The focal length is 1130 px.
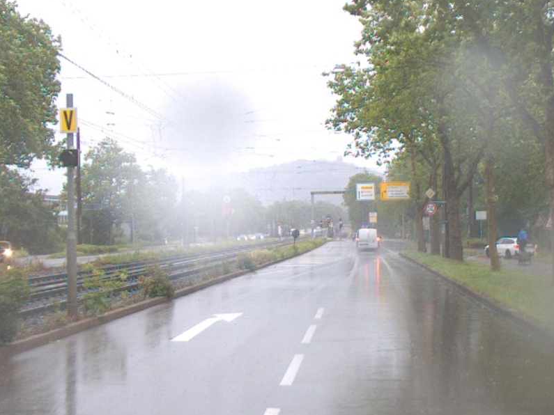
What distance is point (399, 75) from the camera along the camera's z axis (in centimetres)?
4611

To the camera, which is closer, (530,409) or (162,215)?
(530,409)

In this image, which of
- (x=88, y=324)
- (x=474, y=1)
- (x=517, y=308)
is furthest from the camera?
(x=474, y=1)

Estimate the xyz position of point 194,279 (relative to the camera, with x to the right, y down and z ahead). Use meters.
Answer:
(-2.25, 1.88, 30.97)

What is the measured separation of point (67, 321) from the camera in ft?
55.5

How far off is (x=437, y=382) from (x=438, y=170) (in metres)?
11.3

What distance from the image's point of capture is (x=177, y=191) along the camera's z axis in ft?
62.9

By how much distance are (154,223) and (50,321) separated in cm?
292

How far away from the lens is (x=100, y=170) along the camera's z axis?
62.1 ft

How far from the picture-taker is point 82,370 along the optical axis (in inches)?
738

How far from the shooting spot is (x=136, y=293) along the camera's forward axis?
22.4 m

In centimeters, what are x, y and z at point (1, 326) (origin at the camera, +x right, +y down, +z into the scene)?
(-329, 136, 1371)

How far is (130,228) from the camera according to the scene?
19.0 metres

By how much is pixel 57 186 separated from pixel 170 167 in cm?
186

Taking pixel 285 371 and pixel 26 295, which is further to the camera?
pixel 26 295

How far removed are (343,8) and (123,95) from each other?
46.5 ft

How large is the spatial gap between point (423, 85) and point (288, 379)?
3461 cm

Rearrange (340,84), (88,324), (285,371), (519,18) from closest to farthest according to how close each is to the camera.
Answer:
(285,371), (88,324), (519,18), (340,84)

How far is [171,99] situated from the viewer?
18936mm

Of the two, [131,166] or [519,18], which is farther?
[519,18]

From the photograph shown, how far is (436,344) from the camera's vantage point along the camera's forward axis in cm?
5952

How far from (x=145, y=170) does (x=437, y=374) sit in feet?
139

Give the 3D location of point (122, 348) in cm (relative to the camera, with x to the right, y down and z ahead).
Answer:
(-255, 222, 1879)
